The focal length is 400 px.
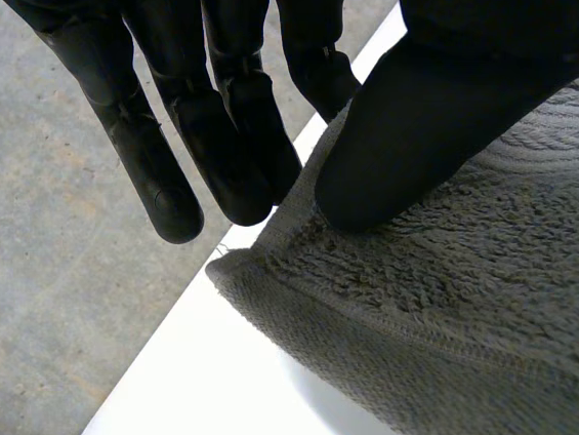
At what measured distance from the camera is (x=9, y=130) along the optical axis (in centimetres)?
42.2

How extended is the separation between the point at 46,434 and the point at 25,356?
9.3 centimetres

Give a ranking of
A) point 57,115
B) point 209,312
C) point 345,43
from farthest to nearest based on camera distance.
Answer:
1. point 345,43
2. point 57,115
3. point 209,312

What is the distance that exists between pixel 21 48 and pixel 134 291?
0.285m

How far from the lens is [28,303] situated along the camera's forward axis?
0.431 metres

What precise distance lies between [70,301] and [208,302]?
0.561 ft

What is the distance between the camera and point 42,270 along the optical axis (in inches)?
17.15

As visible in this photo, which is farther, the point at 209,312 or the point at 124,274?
the point at 124,274

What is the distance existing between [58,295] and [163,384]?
178 millimetres

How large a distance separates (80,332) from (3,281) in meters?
0.095

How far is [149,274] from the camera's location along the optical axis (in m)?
0.478

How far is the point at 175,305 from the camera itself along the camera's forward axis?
0.480 metres

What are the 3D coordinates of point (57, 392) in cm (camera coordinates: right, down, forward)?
(-26.0, 19.6, 44.4)

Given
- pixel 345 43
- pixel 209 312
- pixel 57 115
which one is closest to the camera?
pixel 209 312

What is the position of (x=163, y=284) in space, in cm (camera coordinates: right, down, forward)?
(-15.2, 8.1, 48.4)

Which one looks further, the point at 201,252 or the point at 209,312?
the point at 201,252

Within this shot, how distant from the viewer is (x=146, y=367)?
16.54 inches

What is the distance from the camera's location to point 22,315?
0.429 m

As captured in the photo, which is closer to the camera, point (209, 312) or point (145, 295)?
point (209, 312)

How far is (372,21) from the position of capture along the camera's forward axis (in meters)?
0.585

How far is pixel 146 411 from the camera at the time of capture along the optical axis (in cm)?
34.4

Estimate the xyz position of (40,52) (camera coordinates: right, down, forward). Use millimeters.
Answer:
(-264, -174, 430)

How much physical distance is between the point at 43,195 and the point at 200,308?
0.212m
